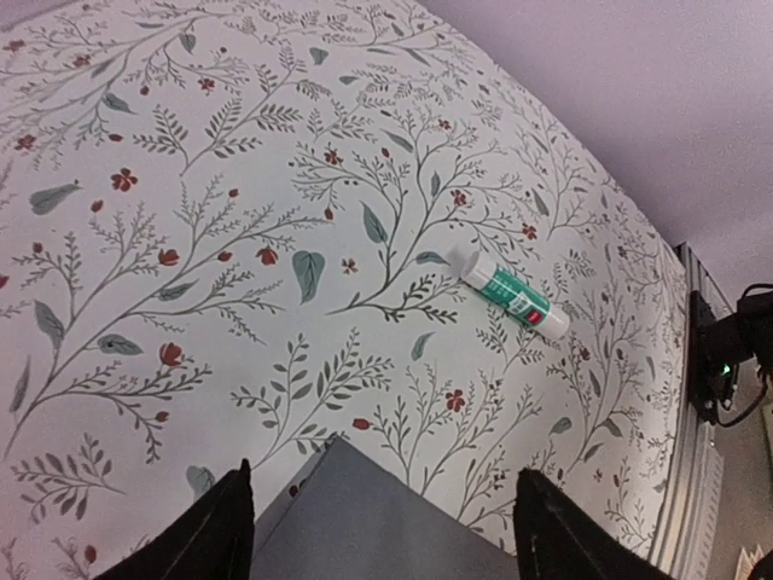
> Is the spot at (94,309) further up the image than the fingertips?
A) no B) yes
B
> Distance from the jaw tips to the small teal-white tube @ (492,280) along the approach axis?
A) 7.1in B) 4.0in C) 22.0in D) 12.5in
A
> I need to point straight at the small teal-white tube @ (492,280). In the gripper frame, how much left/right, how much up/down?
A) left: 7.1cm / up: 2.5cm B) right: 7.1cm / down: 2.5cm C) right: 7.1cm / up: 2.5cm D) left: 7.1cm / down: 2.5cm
B
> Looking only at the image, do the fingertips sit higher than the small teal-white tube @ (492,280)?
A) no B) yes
A
